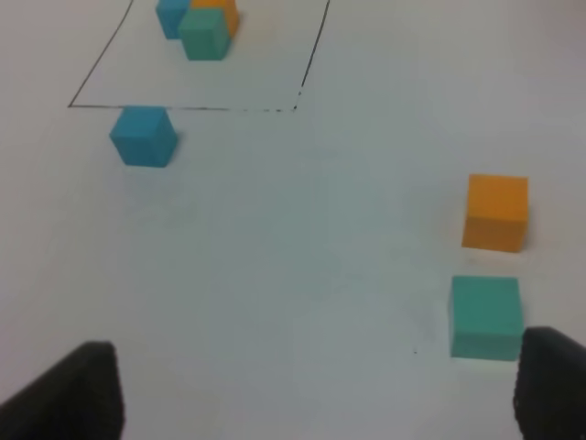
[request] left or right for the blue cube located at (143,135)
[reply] left
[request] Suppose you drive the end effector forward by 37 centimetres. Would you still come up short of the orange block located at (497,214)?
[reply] nope
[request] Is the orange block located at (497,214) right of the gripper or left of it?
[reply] right
